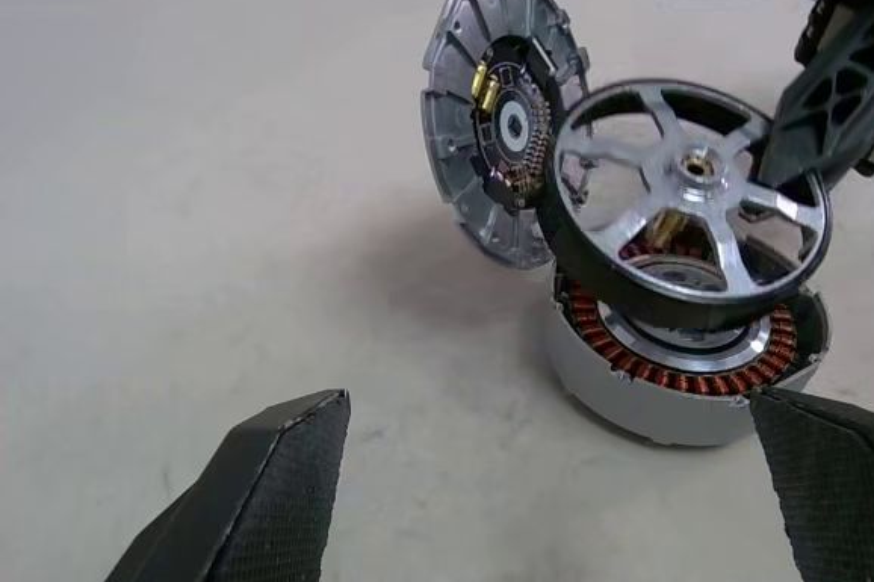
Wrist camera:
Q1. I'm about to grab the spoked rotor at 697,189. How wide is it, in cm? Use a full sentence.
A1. The spoked rotor at 697,189 has a width of 7.8 cm.

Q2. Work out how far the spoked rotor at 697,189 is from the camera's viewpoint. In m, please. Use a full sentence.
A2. The z-distance from the camera to the spoked rotor at 697,189 is 0.158 m.

